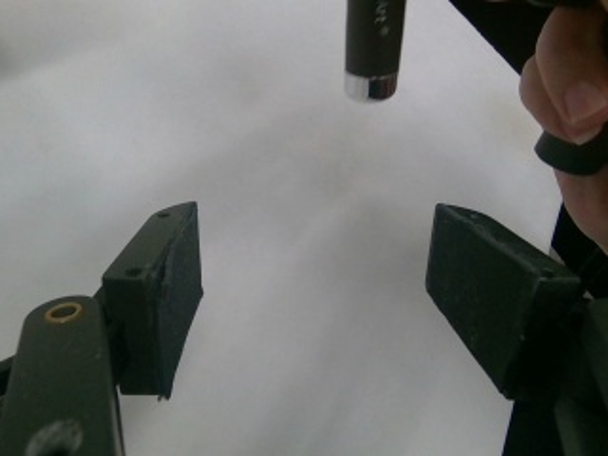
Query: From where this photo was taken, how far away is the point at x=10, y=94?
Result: Approximately 15.2 cm
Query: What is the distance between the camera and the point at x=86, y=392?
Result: Approximately 5.1 cm
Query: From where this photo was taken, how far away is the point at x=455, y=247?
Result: Approximately 9.8 cm
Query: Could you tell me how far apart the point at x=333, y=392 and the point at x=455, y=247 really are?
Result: Approximately 10.5 cm
